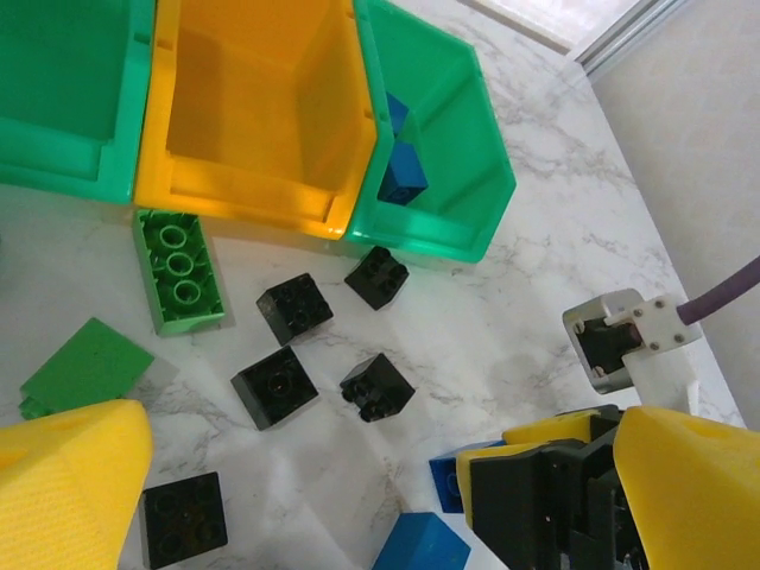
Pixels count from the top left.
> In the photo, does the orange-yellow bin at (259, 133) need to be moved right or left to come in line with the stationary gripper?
Right.
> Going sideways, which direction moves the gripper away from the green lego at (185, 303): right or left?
Right.
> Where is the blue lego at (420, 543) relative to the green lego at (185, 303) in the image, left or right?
Right.
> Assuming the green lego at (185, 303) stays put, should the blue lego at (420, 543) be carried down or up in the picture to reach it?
Up.
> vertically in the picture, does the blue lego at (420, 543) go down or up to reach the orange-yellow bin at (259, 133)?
Up.
